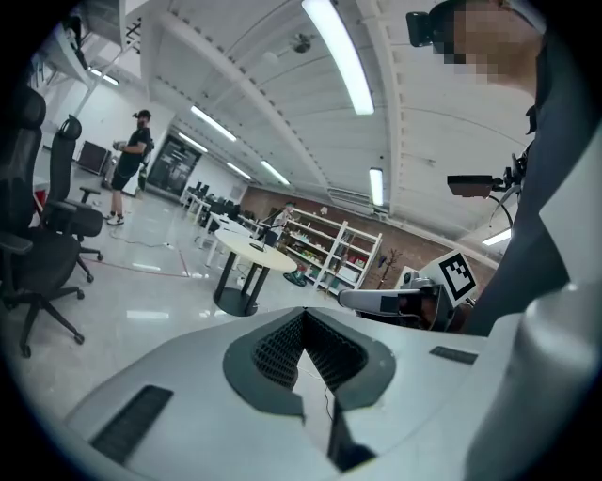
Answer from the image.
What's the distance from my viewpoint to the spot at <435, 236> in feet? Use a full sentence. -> In camera coordinates, the spot at <435, 236> has a depth of 9.1 ft.
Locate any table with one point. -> <251, 254>
